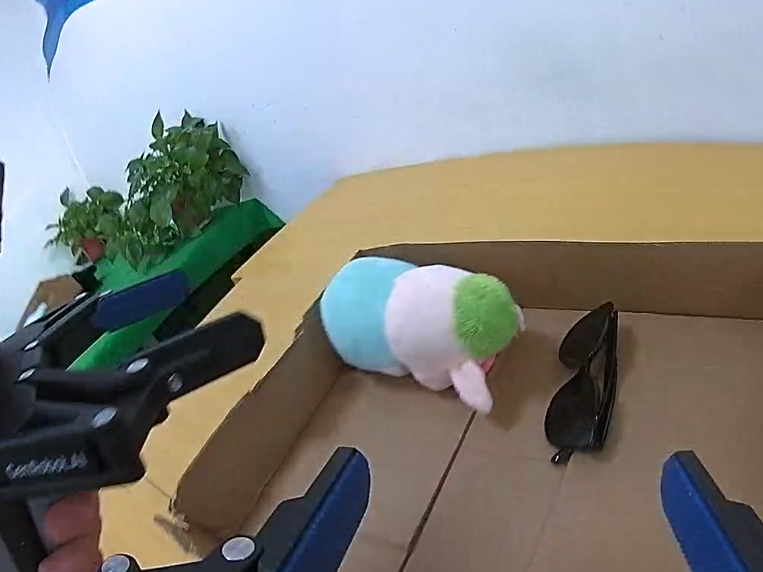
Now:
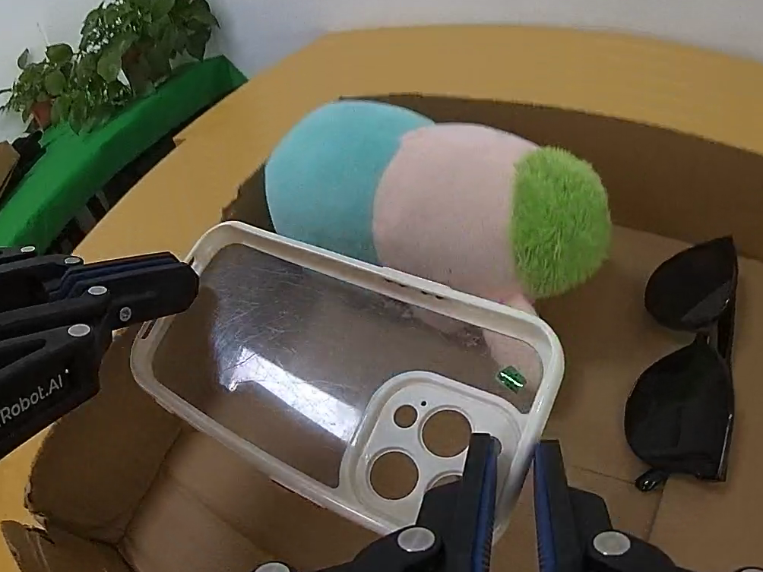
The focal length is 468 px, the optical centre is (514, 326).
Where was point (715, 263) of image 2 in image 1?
[599, 321]
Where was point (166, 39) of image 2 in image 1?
[207, 189]
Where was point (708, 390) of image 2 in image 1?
[585, 397]
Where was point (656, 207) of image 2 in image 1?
[569, 292]
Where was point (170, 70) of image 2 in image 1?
[211, 213]
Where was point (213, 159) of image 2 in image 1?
[271, 294]
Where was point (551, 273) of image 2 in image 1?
[480, 345]
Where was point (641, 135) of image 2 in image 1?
[543, 248]
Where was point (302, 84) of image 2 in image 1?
[330, 228]
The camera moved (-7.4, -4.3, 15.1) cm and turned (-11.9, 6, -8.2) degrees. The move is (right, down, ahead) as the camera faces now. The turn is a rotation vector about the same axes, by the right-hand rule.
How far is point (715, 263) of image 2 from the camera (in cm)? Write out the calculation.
Same point in image 1: (599, 321)
Lens distortion: too large to triangulate
Depth by eye ≈ 24.1 cm
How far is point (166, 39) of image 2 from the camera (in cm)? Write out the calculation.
Same point in image 1: (207, 189)
Lens distortion: too large to triangulate
Depth by eye ≈ 66.6 cm
